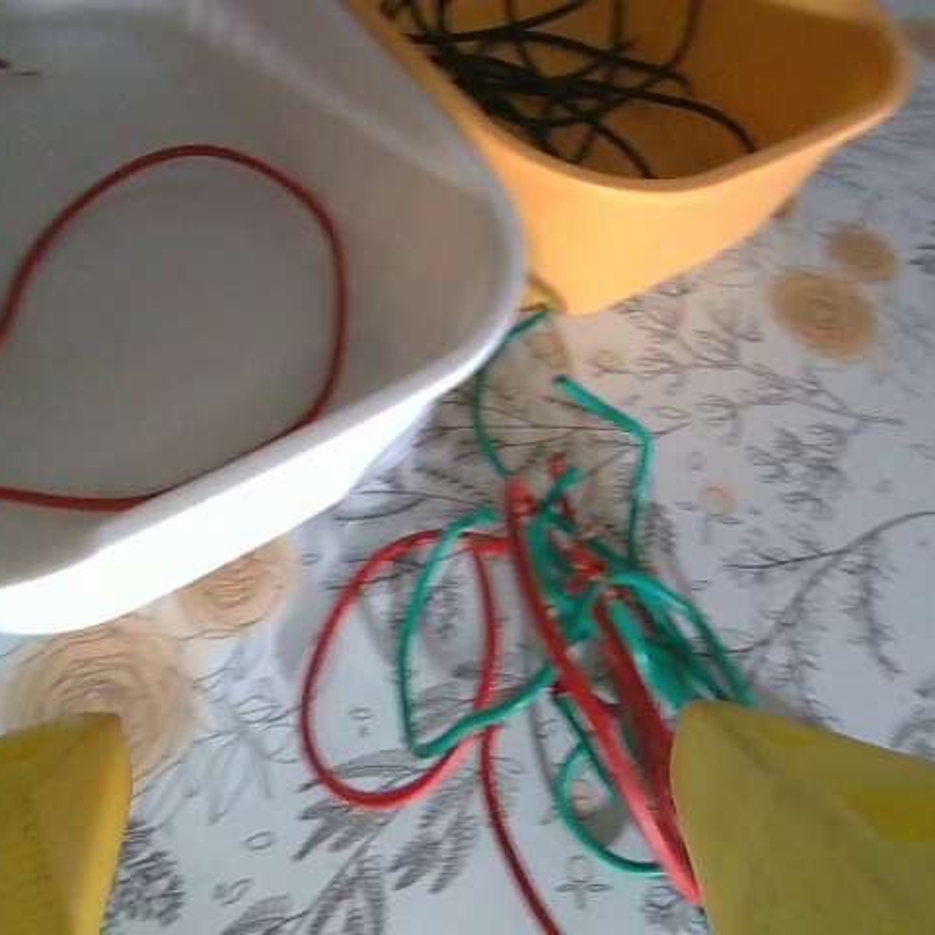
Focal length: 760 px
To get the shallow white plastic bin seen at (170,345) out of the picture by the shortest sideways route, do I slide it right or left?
left
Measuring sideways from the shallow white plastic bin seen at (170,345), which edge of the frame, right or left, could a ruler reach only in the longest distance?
right
